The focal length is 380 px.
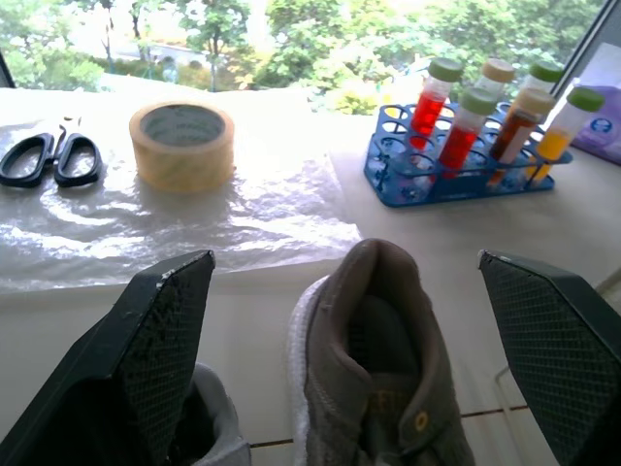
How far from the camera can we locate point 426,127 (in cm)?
41.2

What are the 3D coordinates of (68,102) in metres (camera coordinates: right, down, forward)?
(-0.268, -0.143, 0.414)

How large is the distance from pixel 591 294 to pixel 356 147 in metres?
0.404

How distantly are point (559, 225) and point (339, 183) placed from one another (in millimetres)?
257

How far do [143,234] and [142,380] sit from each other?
266 millimetres

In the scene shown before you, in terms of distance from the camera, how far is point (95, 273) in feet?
0.887

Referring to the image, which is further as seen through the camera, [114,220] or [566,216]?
[566,216]

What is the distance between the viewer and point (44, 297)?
25.1 cm

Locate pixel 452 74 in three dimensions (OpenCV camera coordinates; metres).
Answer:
(0.140, -0.158, 0.379)

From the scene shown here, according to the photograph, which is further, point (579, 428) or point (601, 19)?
point (601, 19)

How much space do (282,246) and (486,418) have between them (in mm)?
190

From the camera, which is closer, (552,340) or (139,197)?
(552,340)

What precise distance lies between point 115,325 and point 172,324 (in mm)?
12

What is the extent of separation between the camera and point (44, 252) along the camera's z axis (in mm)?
274

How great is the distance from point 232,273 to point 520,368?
0.767ft

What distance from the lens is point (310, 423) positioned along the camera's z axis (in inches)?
7.19

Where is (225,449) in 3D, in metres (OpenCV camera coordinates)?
(-0.038, 0.094, 0.164)

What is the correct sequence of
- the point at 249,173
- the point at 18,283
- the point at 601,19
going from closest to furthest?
the point at 18,283, the point at 249,173, the point at 601,19

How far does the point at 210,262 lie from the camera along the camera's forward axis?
0.096 metres

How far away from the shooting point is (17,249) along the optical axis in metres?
0.273

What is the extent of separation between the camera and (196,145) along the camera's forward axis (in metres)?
0.340

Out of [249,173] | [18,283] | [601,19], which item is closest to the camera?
[18,283]

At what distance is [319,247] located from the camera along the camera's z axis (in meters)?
0.323
